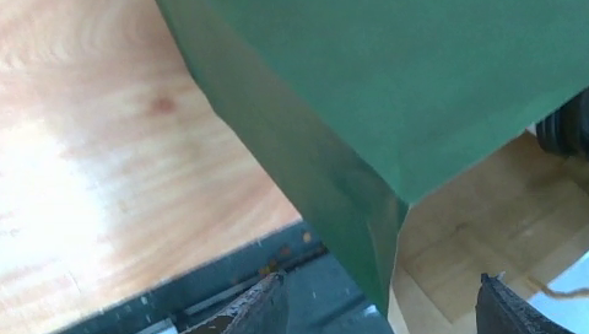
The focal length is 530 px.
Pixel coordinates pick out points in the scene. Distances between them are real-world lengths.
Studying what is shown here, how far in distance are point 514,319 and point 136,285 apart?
342mm

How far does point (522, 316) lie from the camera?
10.0cm

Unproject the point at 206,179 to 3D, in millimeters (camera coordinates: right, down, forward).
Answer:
(-62, 10, 404)

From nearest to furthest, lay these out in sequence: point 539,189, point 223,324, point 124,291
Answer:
point 223,324, point 539,189, point 124,291

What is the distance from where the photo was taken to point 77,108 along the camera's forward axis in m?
0.38

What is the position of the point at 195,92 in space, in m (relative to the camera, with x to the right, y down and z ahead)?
(-0.067, -0.051, 0.397)

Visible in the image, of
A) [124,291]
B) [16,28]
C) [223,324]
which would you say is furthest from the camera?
[124,291]

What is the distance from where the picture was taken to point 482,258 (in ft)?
0.78

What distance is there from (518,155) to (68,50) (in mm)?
289

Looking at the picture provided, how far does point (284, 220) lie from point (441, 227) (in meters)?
0.18

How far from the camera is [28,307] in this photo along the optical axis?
1.251 ft

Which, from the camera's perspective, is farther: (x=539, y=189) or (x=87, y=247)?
(x=87, y=247)

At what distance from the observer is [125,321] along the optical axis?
0.41 m

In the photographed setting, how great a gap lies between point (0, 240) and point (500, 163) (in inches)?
12.49

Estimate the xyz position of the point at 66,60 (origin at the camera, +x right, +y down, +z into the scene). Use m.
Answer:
(-0.142, -0.066, 0.375)

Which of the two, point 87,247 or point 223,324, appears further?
point 87,247

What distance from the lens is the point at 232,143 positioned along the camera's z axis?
40.6 cm

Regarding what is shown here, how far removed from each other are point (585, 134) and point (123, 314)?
33.5 cm

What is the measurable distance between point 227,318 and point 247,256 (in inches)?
12.72

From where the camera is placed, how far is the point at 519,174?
0.26 metres

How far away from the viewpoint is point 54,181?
379mm

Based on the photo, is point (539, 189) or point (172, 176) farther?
point (172, 176)

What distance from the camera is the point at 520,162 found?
0.879 feet
